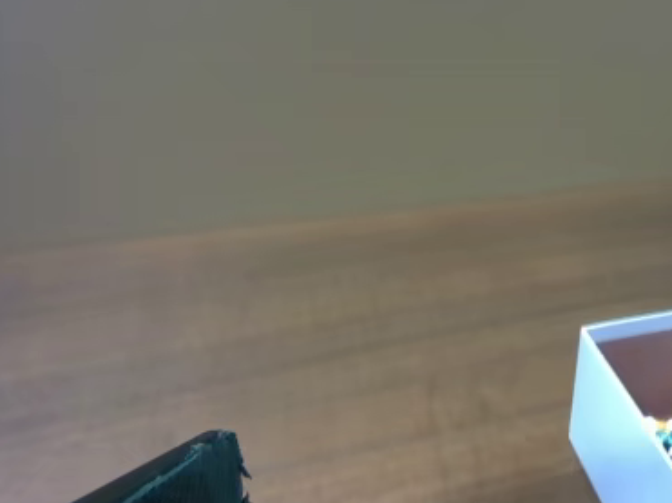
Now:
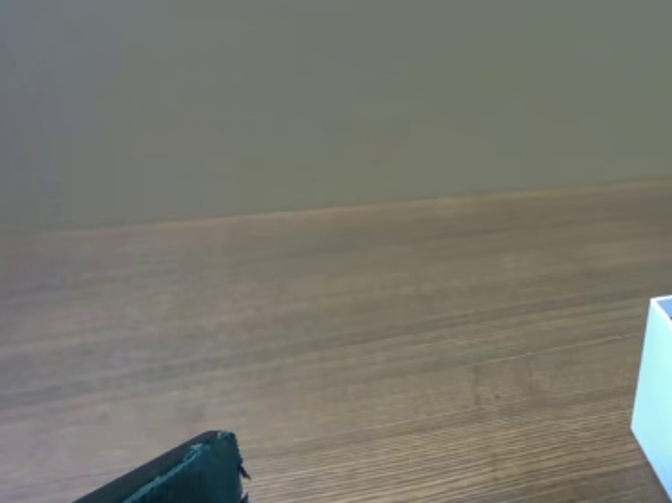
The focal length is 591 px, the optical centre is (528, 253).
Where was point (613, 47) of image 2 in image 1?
[557, 69]
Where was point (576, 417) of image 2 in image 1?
[520, 428]
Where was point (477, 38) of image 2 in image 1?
[427, 62]
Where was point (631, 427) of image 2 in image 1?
[569, 438]
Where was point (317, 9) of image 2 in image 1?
[270, 37]
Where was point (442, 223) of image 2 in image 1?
[397, 239]
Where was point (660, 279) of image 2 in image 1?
[599, 293]
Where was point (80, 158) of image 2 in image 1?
[34, 183]
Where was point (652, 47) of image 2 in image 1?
[595, 68]
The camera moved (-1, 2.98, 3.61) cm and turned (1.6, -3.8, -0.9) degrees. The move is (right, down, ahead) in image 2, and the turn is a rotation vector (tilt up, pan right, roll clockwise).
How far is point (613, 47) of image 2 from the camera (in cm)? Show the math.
In image 1: (557, 69)
Lens distortion: small
Without the rotation = (557, 69) rotated by (-1.6, 3.8, 0.9) degrees = (599, 87)
Parallax in y = 87 - 47 = 40 px
Pixels from centre = 87 - 253 = -166 px
Depth = (focal length * move down - pixels from centre * move ahead) / parallax = (591 * 2.98 - (-166) * 3.61) / 40 = (1761.18 - (-599.26)) / 40 = 2360.44 / 40 = 59.0 cm
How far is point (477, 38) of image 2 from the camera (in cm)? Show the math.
In image 1: (427, 62)
Lens distortion: small
Without the rotation = (427, 62) rotated by (-1.6, 3.8, 0.9) degrees = (470, 80)
Parallax in y = 80 - 38 = 42 px
Pixels from centre = 80 - 253 = -173 px
Depth = (focal length * move down - pixels from centre * move ahead) / parallax = (591 * 2.98 - (-173) * 3.61) / 42 = (1761.18 - (-624.53)) / 42 = 2385.71 / 42 = 56.8 cm
